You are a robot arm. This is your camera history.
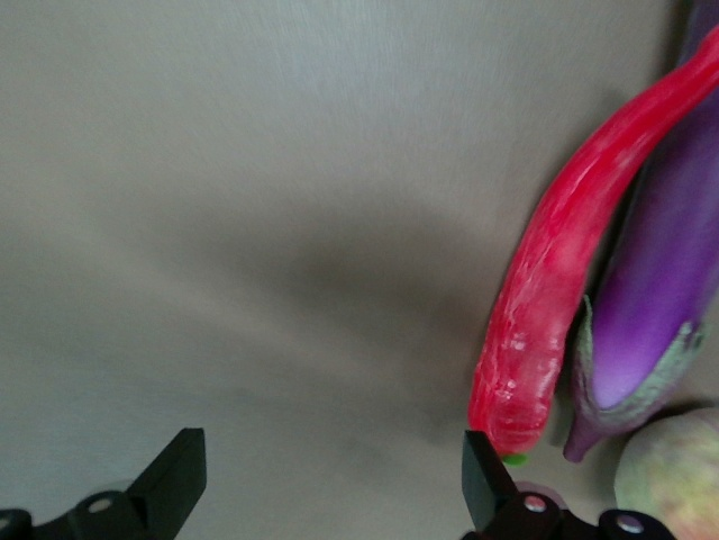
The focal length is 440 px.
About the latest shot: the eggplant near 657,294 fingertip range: 13 cm.
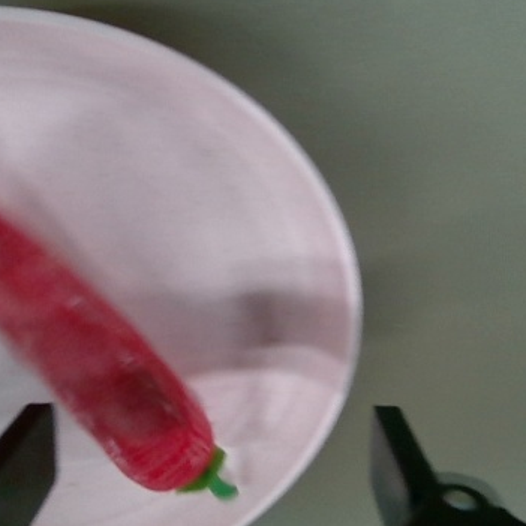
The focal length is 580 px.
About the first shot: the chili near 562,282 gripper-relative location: Right by 9 cm, up by 6 cm, forward by 0 cm.
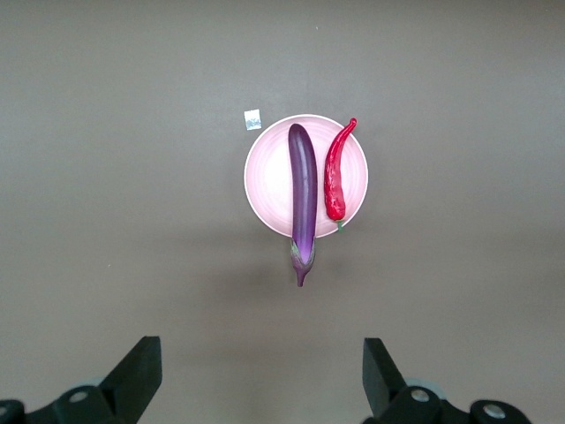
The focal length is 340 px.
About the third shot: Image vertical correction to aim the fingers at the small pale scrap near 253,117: Up.
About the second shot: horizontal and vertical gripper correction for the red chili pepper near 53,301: Left by 4 cm, up by 4 cm.
